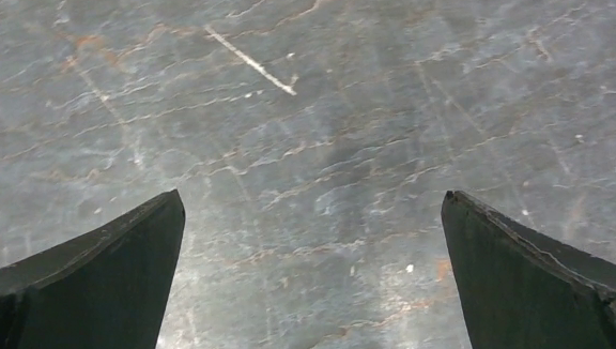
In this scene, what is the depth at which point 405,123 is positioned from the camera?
268mm

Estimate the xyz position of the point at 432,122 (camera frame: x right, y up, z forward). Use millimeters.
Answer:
(73, 30, 267)

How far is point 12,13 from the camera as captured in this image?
288mm

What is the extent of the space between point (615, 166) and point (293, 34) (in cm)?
20.1

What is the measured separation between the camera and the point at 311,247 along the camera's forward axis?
10.69 inches

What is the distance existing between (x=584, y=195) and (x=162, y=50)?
0.861 feet

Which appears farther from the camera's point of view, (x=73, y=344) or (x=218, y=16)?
(x=218, y=16)

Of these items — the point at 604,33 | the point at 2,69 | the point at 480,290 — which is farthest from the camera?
the point at 2,69

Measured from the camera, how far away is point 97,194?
0.282 m

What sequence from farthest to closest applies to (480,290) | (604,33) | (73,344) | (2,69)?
(2,69), (604,33), (480,290), (73,344)

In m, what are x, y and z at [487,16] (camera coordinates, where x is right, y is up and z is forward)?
(0.106, 0.093, 0.265)

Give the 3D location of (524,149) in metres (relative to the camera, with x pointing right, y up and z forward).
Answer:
(0.125, 0.015, 0.263)

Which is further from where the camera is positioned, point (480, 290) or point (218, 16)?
point (218, 16)

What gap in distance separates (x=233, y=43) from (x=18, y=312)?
22.9 centimetres

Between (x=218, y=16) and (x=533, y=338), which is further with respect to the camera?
(x=218, y=16)

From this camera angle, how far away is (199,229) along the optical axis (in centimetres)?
27.7

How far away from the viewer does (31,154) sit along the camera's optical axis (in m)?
0.286

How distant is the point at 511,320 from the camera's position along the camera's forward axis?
3.91 inches

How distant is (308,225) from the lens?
0.891 ft

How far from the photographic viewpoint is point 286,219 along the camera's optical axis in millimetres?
273

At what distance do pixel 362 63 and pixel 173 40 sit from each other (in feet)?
0.380

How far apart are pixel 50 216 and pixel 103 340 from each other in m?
0.220
